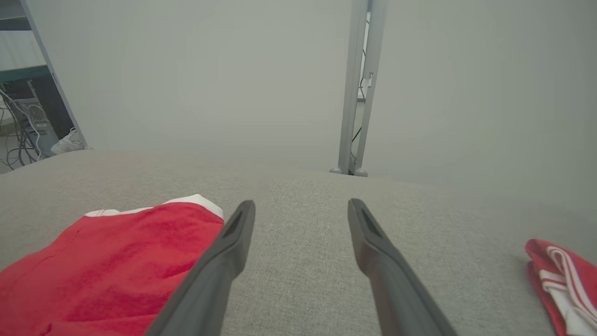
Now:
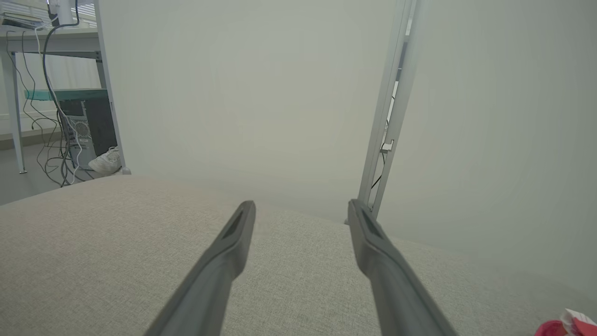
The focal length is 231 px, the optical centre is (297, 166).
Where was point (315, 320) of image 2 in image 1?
[287, 274]
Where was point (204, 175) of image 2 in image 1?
[174, 143]
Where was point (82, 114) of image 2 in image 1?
[32, 95]
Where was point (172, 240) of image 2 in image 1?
[122, 210]
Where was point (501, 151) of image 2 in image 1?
[488, 76]
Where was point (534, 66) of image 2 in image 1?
out of view
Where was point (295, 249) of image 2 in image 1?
[266, 201]
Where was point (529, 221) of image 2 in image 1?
[517, 149]
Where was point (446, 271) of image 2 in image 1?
[434, 204]
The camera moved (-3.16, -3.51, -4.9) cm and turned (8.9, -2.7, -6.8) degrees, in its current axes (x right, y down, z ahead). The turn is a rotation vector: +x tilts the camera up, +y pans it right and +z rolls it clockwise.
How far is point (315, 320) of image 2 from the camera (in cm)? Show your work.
In image 1: (287, 274)
Lens distortion: small
Without the rotation = (287, 274) rotated by (-8.9, 2.7, 6.8) degrees = (281, 320)
Parallax in x = 281 - 315 = -34 px
Pixels from centre = 281 - 297 = -16 px
Depth = (focal length * move right - pixels from centre * move ahead) / parallax = (231 * (-3.16) - (-16) * (-4.9)) / (-34) = (-729.96 - 78.4) / (-34) = -808.36 / (-34) = 23.8 cm
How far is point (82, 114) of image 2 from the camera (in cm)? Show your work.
In image 1: (32, 95)
Lens distortion: too large to triangulate
Depth by eye ≈ 118.4 cm
